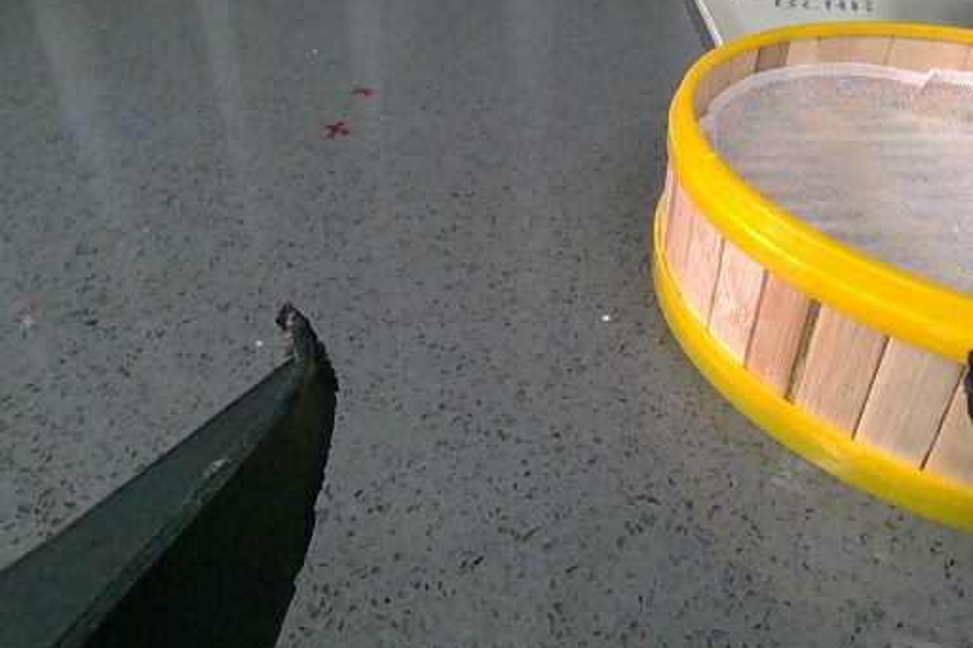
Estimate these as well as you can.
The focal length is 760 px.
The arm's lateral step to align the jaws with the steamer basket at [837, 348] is 0.058 meters right.
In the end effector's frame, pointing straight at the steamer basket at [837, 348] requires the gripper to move down.
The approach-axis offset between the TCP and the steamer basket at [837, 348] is 0.073 meters.
